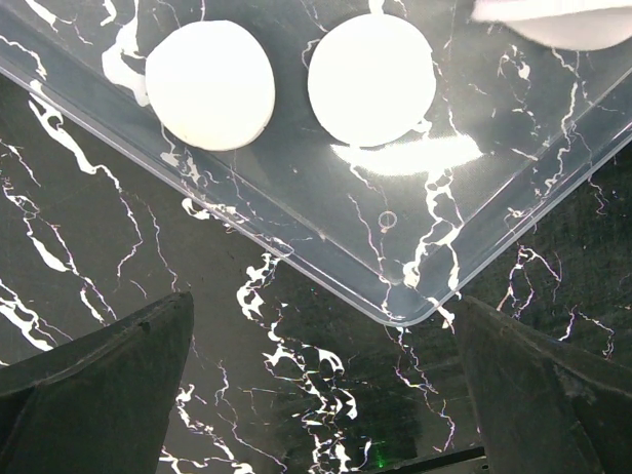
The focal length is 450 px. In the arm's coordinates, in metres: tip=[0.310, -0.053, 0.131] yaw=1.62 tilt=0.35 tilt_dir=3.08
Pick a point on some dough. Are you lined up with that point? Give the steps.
Dough: at (210, 86)
Going straight down, the gripper lands at: (315, 177)
Gap right in the picture ≈ -0.050 m
Gap up in the picture ≈ 0.051 m
Picture right, in the arm's axes = (cos(yaw), sin(yaw)) = (cos(1.62), sin(1.62)) = (-0.049, 0.999)
Picture up, in the arm's axes = (-sin(yaw), cos(yaw)) = (-0.999, -0.049)
Move = gap right × picture right + gap up × picture up = -0.050 × (-0.049, 0.999) + 0.051 × (-0.999, -0.049) = (-0.048, -0.052) m
Goal = tip + move = (0.310, -0.053) + (-0.048, -0.052) = (0.262, -0.105) m
Distance to move = √((-0.048)² + (-0.052)²) = 0.071 m
Lined up (within 0.02 m)? 0.071 ≥ 0.02, so no
